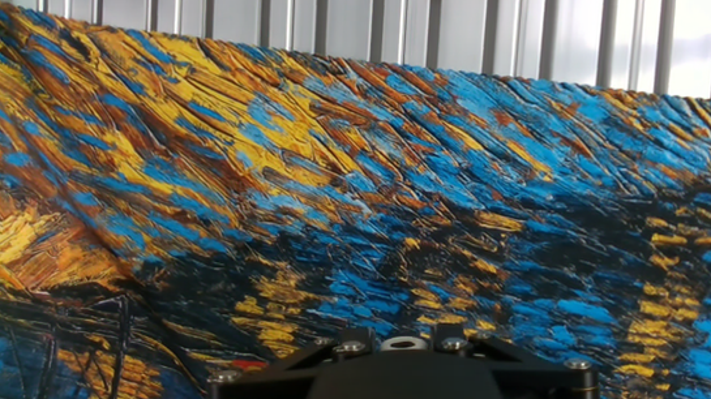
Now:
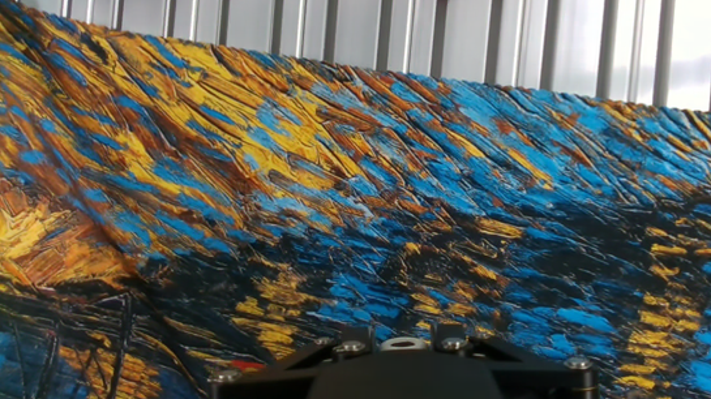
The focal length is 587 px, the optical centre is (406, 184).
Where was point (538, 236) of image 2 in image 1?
[538, 229]
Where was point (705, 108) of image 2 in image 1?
[706, 96]
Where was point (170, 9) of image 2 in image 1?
[152, 2]
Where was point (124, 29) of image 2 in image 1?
[105, 23]
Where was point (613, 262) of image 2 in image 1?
[614, 253]
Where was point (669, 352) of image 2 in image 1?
[669, 341]
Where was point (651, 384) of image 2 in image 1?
[650, 371]
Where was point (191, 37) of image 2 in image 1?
[175, 30]
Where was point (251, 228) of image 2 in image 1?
[247, 227]
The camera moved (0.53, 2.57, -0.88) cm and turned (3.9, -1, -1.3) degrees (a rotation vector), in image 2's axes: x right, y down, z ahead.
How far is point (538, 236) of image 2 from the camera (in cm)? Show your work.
Match in image 1: (538, 229)
Lens distortion: small
Without the rotation = (538, 229) rotated by (-3.9, 1, 1.3) degrees = (548, 273)
Shift in y = 273 - 236 = 37 px
Pixels from centre = 273 - 184 = 89 px
Depth = (focal length × move down - pixels from centre × move ahead) / shift = (587 × 2.57 - 89 × (-0.88)) / 37 = (1508.59 - (-78.32)) / 37 = 1586.91 / 37 = 42.9 cm
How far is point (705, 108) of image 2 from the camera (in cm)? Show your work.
Match in image 1: (706, 96)
Lens distortion: small
Without the rotation = (706, 96) rotated by (-3.9, 1, 1.3) degrees = (718, 143)
Shift in y = 143 - 108 = 35 px
Pixels from centre = 143 - 184 = -41 px
Depth = (focal length × move down - pixels from centre × move ahead) / shift = (587 × 2.57 - (-41) × (-0.88)) / 35 = (1508.59 - 36.08) / 35 = 1472.51 / 35 = 42.1 cm
